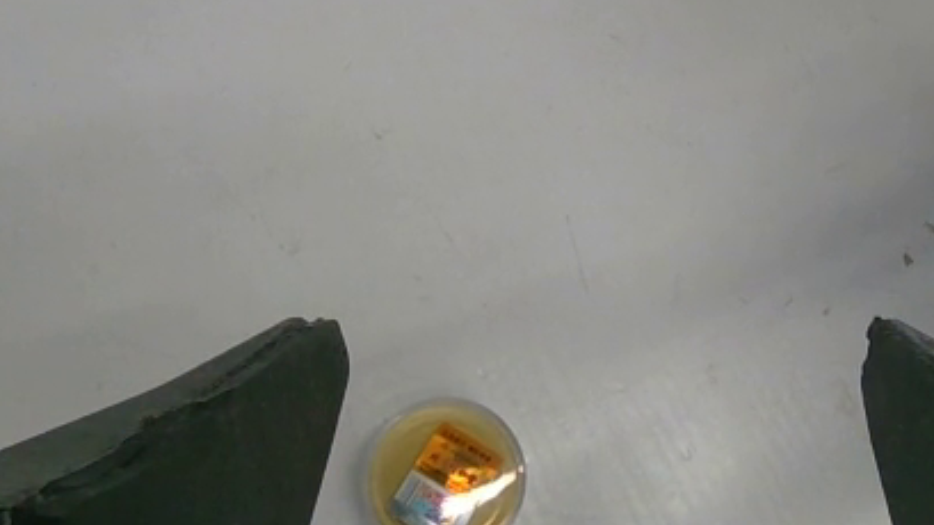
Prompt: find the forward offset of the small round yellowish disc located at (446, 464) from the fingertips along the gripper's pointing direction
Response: 0.012 m

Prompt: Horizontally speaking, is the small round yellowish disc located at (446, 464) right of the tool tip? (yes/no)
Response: no

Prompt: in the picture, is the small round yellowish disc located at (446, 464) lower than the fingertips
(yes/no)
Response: yes

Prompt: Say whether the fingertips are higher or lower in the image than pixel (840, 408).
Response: higher

